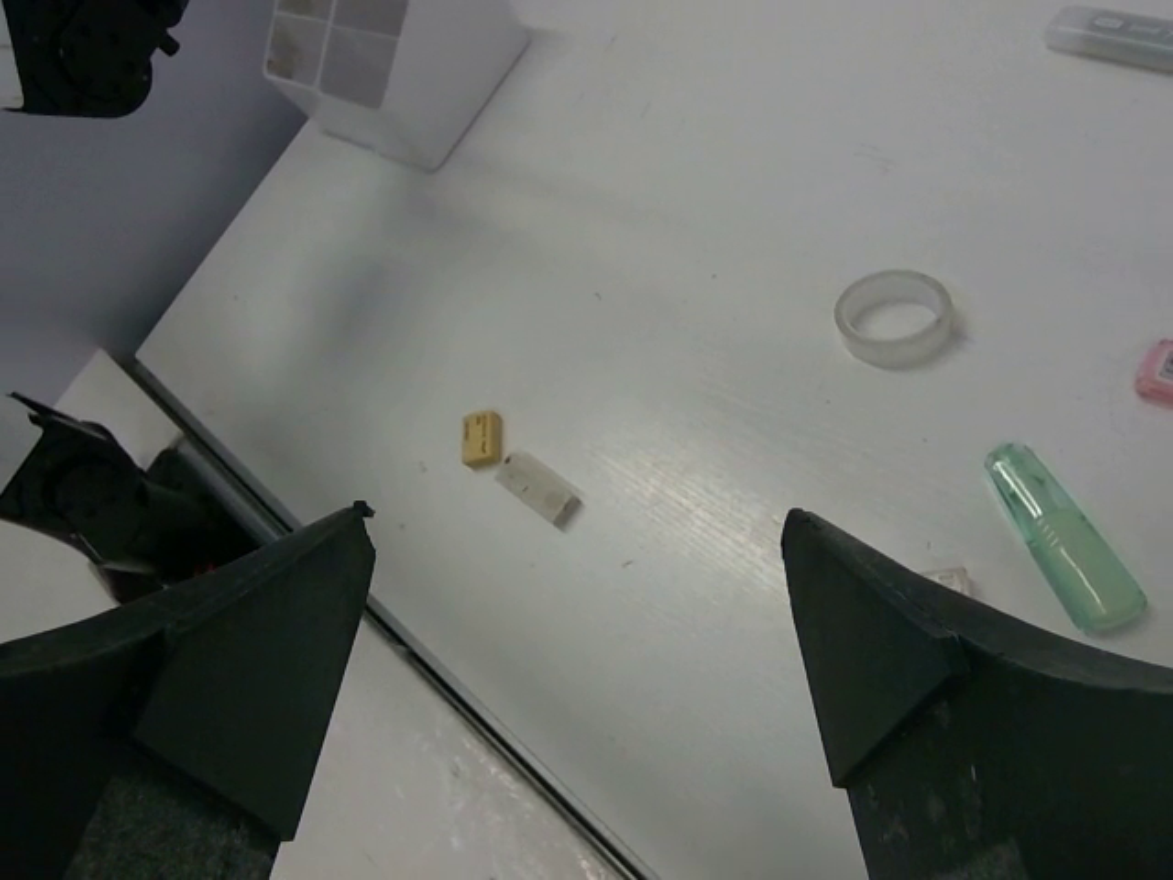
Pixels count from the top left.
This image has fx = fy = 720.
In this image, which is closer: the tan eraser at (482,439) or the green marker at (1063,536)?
green marker
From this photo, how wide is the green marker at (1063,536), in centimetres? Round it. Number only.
3
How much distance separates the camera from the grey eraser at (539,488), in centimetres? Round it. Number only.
42
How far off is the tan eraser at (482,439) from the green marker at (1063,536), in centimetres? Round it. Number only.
31
